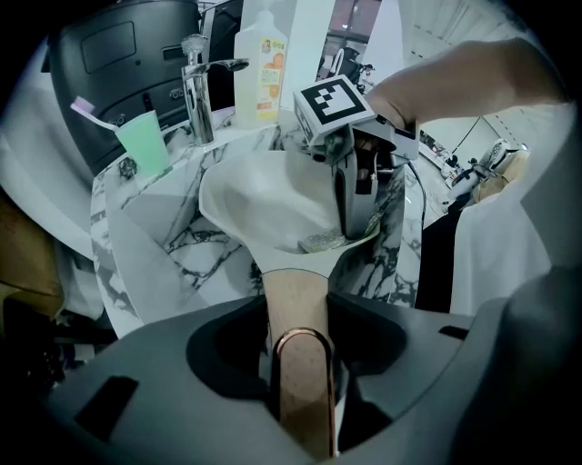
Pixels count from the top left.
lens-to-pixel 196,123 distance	7.3 inches
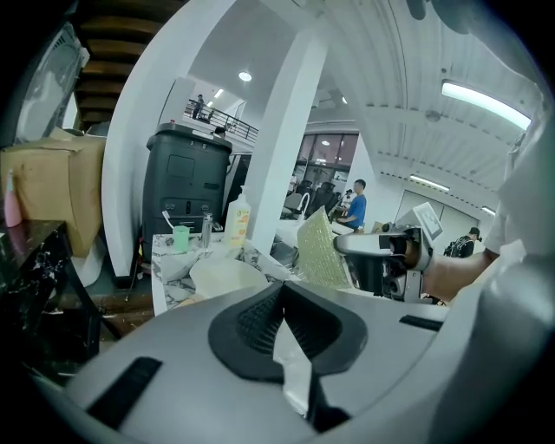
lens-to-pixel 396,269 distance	5.9 inches
